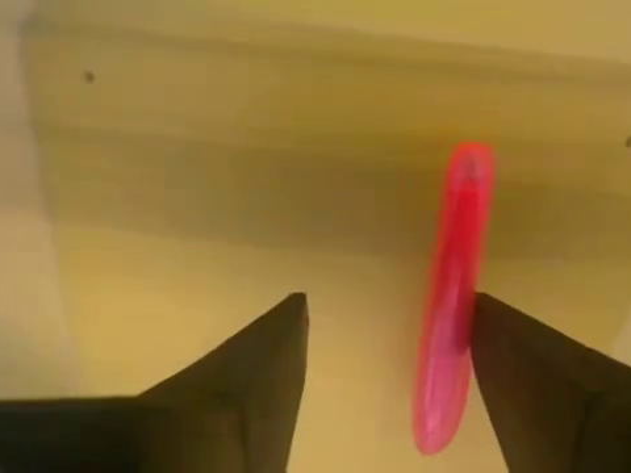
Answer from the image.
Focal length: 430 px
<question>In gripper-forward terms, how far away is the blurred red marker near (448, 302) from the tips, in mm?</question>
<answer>6 mm.</answer>
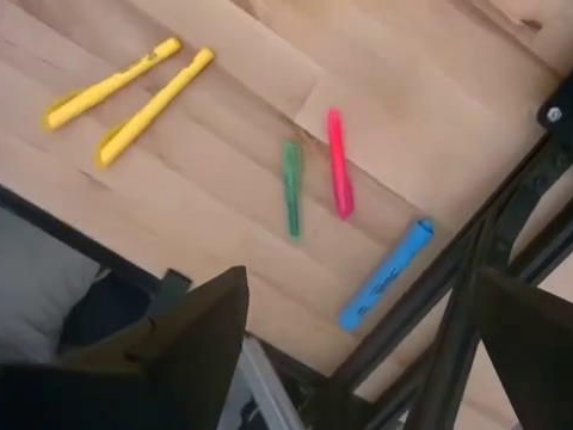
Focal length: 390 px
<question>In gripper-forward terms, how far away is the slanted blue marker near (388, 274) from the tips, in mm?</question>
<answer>193 mm.</answer>
